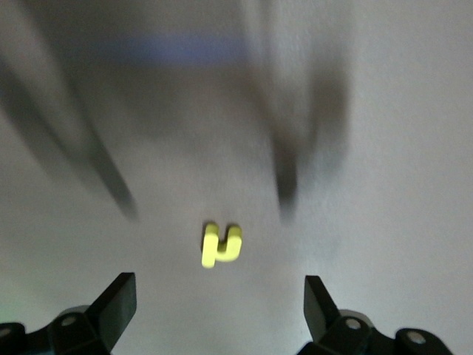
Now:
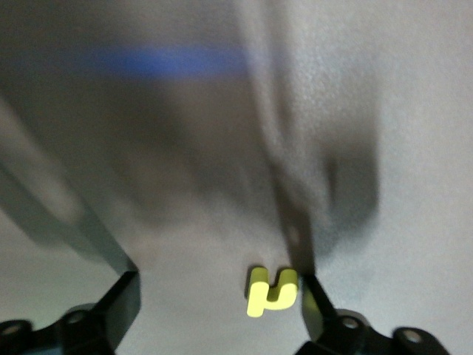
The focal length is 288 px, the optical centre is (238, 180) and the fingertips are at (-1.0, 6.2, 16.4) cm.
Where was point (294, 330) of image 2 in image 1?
[241, 282]
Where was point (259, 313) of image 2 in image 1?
[211, 264]
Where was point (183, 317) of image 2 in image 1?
[149, 265]
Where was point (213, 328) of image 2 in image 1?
[174, 276]
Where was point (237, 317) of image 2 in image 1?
[193, 267]
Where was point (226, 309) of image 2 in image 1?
[184, 257]
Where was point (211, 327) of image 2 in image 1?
[171, 275]
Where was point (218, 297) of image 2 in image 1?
[178, 248]
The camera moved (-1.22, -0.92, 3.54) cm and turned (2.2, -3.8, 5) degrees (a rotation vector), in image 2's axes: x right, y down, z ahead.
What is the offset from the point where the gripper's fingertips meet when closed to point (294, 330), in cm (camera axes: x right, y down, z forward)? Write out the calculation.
Match in image 1: (241, 282)
Lens distortion: small
With the camera's turn undone = (241, 282) rotated by (-2.2, 3.8, -5) degrees = (270, 294)
Parallax in y = 294 - 330 = -36 px
Pixels from centre = 294 - 180 = 114 px
Depth = (focal length * move down - pixels from centre * move ahead) / parallax = (288 * (-0.92) - 114 * 3.54) / (-36) = (-264.96 - 403.56) / (-36) = -668.52 / (-36) = 18.6 cm
Right of the camera = (x - centre x) * depth / focal length = (294 - 238) * 18.6 / 288 = 3.6 cm
Down from the camera = (y - centre y) * depth / focal length = (330 - 180) * 18.6 / 288 = 9.7 cm
From the fingertips = (right, down, depth) - fingertips = (3.6, 9.7, 18.6) - (-1.0, 6.2, 16.4) = (4.6, 3.5, 2.2) cm
Between the fingers? no
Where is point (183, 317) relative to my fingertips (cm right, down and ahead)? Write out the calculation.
Match in image 1: (149, 265)
Lens distortion: small
With the camera's turn undone = (149, 265) rotated by (-2.2, 3.8, -5) degrees = (177, 282)
Parallax in y = 282 - 317 = -35 px
Pixels from centre = 282 - 180 = 102 px
Depth = (focal length * move down - pixels from centre * move ahead) / parallax = (288 * (-0.92) - 102 * 3.54) / (-35) = (-264.96 - 361.08) / (-35) = -626.04 / (-35) = 17.9 cm
Right of the camera = (x - centre x) * depth / focal length = (183 - 238) * 17.9 / 288 = -3.4 cm
Down from the camera = (y - centre y) * depth / focal length = (317 - 180) * 17.9 / 288 = 8.5 cm
From the fingertips = (right, down, depth) - fingertips = (-3.4, 8.5, 17.9) - (-1.0, 6.2, 16.4) = (-2.4, 2.3, 1.5) cm
Between the fingers? no
